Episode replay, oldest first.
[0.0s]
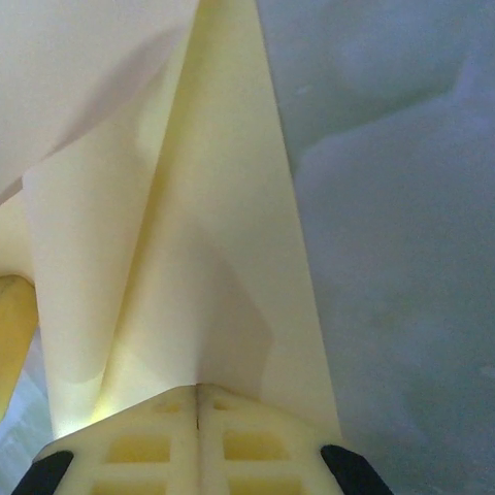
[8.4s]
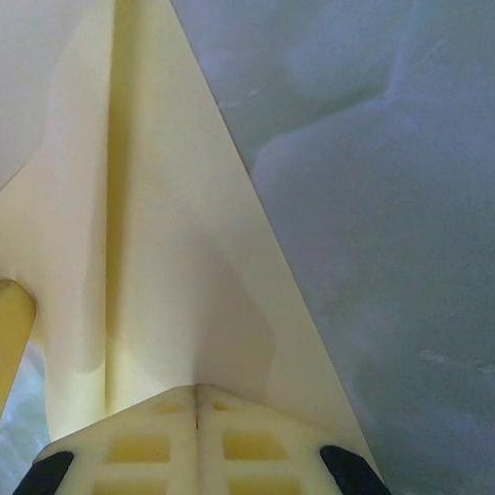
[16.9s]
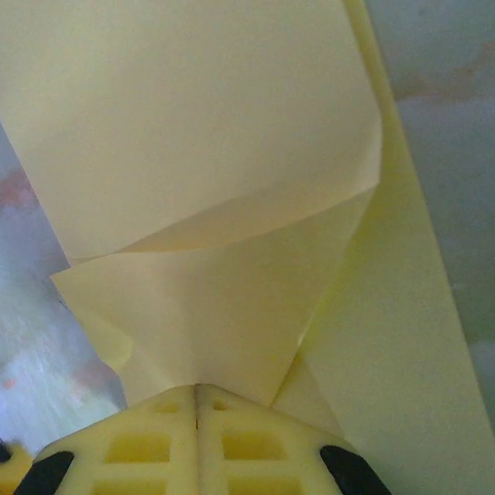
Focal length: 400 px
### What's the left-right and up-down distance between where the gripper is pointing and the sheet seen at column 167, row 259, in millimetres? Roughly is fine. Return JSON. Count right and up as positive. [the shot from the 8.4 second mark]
{"right_mm": -6, "up_mm": 35}

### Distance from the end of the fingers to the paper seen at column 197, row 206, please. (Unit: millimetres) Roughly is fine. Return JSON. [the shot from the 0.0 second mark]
{"answer_mm": 48}

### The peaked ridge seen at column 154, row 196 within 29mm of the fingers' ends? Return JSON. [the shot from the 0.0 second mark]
{"answer": false}

